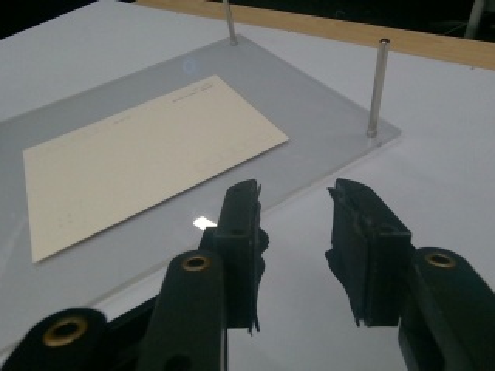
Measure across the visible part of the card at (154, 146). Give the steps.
Physical span ≈ 18.5 cm
Edge pixels: (29, 207), (246, 102)
Apparent span = √((246 − 29)² + (207 − 102)²) = 241 px
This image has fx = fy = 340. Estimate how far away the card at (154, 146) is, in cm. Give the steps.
Distance from the camera = focal length × physical span ÷ apparent span = 340 × 18.5 ÷ 241 = 26.1 cm
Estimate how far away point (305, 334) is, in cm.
15.6
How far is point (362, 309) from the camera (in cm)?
7.7
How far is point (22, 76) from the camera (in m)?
0.390
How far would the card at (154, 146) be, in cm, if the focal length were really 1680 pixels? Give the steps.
Distance from the camera = focal length × physical span ÷ apparent span = 1680 × 18.5 ÷ 241 = 129.0 cm
